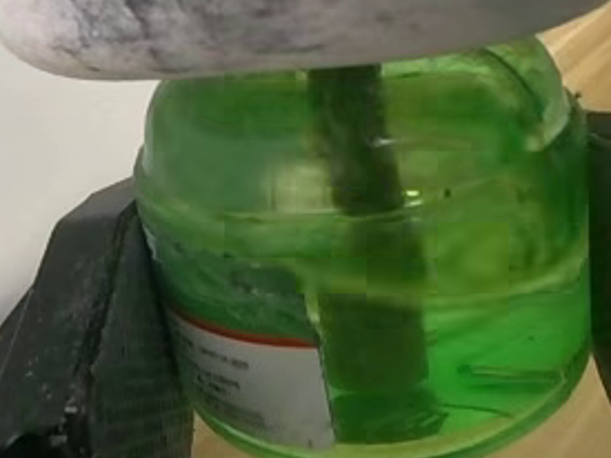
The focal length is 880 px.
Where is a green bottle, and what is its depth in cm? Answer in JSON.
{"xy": [367, 232], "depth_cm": 7.0}
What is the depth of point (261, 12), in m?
0.056
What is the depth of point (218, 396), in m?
0.080
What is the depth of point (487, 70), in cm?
7.5
